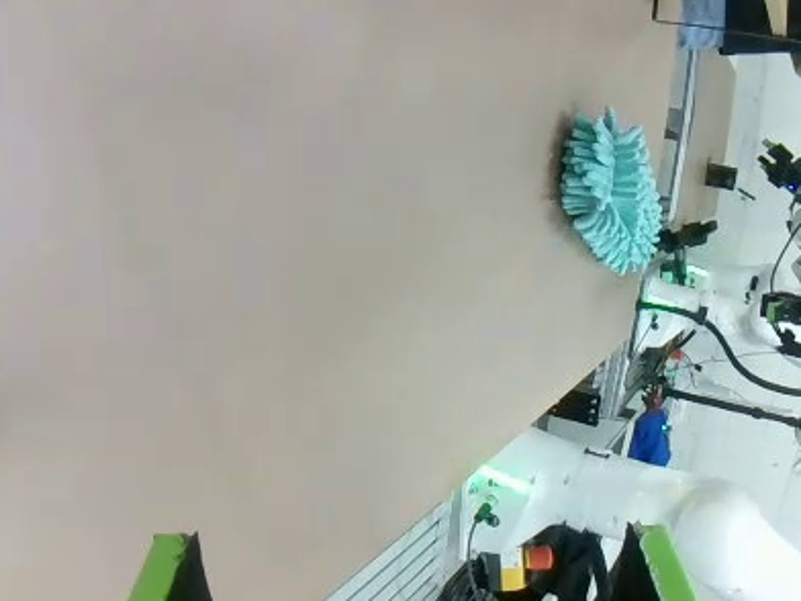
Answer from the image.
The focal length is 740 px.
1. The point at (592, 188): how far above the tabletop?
It's 0.027 meters up.
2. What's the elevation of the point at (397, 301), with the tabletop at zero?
It's 0.000 meters up.
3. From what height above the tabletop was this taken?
The camera is at 0.195 meters.
